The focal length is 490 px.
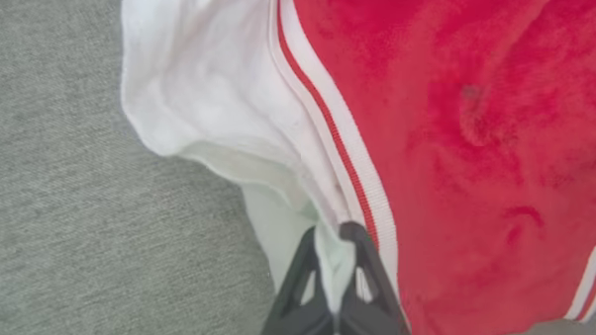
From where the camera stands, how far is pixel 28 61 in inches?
7.23

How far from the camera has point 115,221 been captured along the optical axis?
0.172 meters

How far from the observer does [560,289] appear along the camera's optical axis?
0.175 metres

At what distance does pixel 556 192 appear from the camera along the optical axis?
191 mm

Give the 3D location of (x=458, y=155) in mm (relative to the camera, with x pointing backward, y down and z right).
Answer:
(-185, -5, 63)

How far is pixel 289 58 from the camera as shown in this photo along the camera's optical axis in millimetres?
184

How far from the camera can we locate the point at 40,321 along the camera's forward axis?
16.2cm

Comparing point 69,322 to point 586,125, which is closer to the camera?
point 69,322

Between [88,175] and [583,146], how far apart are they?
194mm

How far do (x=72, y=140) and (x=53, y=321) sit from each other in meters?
0.061

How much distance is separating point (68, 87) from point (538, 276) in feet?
0.611

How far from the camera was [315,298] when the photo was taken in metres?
0.082

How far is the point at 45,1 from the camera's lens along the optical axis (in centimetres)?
19.1

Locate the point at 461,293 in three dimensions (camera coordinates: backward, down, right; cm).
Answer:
(-17.5, 4.8, 6.2)

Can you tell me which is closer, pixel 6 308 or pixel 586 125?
pixel 6 308

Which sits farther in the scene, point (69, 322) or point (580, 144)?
point (580, 144)

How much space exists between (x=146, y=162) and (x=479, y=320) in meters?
0.134

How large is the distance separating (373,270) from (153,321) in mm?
106

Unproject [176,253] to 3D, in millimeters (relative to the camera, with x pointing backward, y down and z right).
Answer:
(-171, 30, -41)

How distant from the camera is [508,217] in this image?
0.594ft

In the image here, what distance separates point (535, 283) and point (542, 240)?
0.019 meters
